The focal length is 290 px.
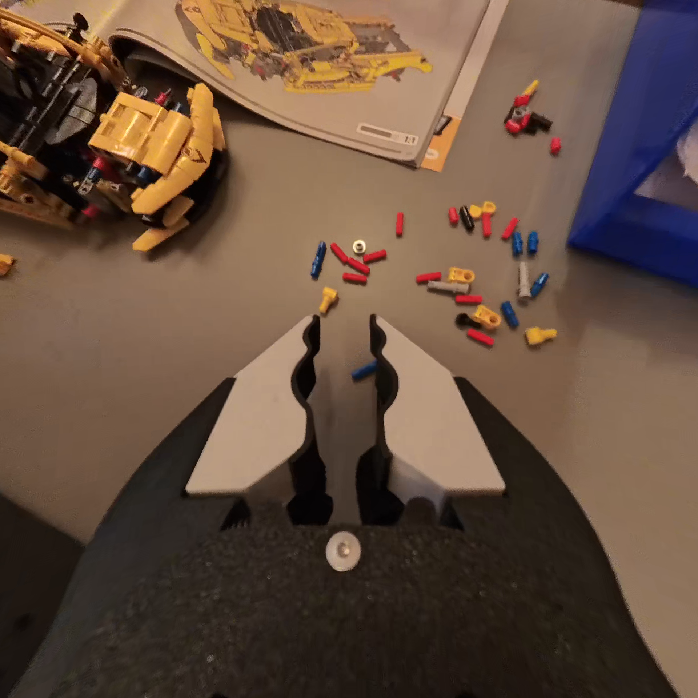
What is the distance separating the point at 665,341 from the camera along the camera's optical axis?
0.172 metres

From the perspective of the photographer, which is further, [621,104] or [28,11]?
[28,11]

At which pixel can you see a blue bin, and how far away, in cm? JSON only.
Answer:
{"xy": [642, 170], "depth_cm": 12.1}

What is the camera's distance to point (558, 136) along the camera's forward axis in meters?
0.207

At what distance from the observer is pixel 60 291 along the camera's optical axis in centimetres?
19.7

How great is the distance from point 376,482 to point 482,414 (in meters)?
0.102

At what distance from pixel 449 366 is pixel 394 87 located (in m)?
0.215

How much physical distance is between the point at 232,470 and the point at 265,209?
0.190 meters

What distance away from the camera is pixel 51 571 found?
0.494 feet

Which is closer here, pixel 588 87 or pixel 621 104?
pixel 621 104

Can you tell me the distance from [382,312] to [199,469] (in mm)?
140

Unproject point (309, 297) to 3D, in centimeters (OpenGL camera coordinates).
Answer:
(-2.5, 3.3, -18.9)

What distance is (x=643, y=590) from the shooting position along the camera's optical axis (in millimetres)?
146

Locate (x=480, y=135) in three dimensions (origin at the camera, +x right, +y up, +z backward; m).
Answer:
(0.095, 0.154, -0.211)

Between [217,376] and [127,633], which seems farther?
[217,376]

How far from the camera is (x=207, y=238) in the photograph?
0.663 ft

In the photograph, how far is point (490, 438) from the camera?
0.074 m

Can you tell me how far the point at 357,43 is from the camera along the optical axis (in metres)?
0.233
